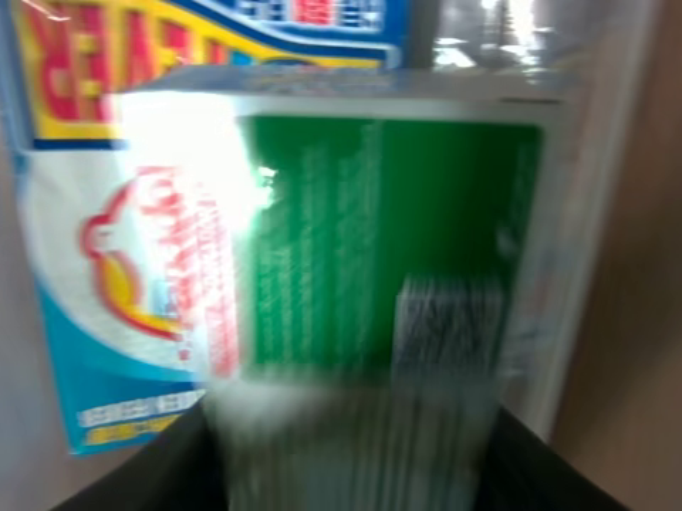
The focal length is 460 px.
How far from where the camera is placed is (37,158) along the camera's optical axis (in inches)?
4.54

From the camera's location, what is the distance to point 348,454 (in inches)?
2.66

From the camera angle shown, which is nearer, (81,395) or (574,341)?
(81,395)

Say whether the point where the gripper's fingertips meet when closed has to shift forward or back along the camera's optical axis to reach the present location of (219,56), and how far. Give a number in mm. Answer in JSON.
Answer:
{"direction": "forward", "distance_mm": 22}

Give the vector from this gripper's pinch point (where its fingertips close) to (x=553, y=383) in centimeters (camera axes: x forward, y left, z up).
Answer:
(15.4, -11.5, -3.6)

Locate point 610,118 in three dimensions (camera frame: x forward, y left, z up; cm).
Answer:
(19.5, -11.6, 5.9)

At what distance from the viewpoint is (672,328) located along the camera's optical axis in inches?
10.29

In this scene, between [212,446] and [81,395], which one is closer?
[212,446]

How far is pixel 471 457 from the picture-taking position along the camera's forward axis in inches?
2.77

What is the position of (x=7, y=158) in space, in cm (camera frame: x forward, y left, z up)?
(13.9, 10.0, 2.9)

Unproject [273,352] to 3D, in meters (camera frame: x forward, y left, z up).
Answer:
(0.062, 0.009, -0.013)

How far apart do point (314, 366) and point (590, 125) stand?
185 millimetres

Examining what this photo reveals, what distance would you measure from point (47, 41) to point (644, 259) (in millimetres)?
263

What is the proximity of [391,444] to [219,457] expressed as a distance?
1.25 inches

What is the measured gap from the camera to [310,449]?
0.068 metres

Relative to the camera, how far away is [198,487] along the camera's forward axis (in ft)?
0.235

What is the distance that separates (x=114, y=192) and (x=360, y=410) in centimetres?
9.4

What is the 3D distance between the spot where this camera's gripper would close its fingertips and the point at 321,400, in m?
0.034

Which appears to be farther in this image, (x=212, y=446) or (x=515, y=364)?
(x=515, y=364)

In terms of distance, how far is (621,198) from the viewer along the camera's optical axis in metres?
0.214

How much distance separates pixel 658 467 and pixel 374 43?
35.1 centimetres

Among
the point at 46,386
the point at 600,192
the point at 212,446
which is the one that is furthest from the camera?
the point at 600,192

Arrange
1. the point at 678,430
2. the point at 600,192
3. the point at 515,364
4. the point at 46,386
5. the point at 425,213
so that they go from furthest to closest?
the point at 678,430, the point at 515,364, the point at 600,192, the point at 46,386, the point at 425,213

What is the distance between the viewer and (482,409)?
66mm

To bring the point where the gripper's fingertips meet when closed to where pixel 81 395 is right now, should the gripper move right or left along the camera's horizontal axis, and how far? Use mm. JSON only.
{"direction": "left", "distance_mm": 81}

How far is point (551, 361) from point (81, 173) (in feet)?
0.755

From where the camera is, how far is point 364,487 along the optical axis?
0.070 m
